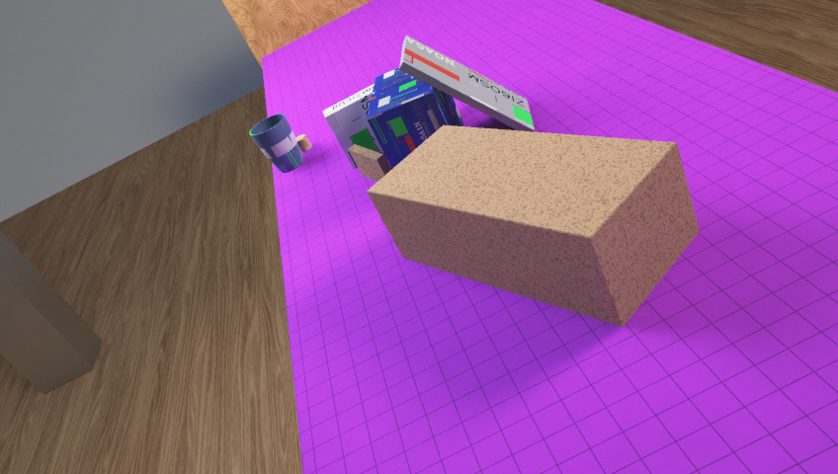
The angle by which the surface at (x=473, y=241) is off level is 90 degrees.
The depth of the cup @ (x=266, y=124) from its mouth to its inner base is 6.5 centimetres.
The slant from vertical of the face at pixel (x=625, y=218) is 0 degrees.
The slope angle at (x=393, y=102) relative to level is 1 degree.
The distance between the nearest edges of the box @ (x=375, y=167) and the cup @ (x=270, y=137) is 14.0 centimetres.
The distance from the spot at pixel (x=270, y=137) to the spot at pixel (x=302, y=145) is 7.1 centimetres.
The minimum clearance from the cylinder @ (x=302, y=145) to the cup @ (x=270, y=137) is 0.9 centimetres.
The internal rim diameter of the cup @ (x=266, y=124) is 4.9 centimetres.
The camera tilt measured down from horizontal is 31 degrees.
